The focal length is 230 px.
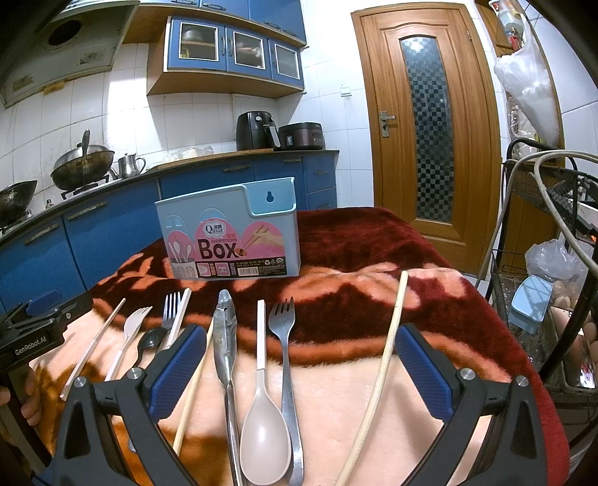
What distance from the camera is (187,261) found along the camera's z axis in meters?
0.281

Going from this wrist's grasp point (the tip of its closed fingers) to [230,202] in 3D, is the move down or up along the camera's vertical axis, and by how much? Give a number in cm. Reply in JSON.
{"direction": "up", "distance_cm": 10.0}

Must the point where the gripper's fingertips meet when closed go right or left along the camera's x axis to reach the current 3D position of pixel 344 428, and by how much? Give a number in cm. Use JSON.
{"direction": "right", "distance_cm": 2.4}

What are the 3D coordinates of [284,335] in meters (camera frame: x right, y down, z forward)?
(-0.012, 0.060, 0.173)

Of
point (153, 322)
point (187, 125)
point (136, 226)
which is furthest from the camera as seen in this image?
point (187, 125)

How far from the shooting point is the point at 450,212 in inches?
47.45

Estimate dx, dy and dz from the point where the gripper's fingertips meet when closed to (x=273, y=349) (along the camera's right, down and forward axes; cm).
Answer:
(-2.1, 3.2, 3.6)

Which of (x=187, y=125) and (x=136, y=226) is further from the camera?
(x=187, y=125)

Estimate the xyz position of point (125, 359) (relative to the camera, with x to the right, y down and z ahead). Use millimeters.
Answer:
(-160, 92, 151)

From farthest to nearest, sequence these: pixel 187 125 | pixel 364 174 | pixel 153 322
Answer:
pixel 364 174, pixel 187 125, pixel 153 322

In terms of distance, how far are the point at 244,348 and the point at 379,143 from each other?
151.6 centimetres

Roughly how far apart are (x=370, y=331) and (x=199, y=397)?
0.453 ft

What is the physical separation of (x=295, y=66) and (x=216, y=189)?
1.703m

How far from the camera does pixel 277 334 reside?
0.175 m

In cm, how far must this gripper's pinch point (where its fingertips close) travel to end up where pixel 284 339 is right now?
4.9

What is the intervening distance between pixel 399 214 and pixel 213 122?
4.553 ft

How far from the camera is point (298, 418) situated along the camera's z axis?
0.110 metres

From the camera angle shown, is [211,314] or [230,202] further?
[230,202]

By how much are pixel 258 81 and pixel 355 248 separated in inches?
55.93

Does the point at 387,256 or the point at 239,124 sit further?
the point at 239,124

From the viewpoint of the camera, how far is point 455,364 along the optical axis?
0.399ft

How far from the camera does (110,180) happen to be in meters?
0.843

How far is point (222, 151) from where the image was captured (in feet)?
4.443

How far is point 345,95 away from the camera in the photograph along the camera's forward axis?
1281 mm

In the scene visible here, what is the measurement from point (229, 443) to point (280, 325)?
4.15 inches

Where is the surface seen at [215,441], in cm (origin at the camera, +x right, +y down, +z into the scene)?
(-4.9, 10.6, 9.5)

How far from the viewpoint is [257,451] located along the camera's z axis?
0.089 meters
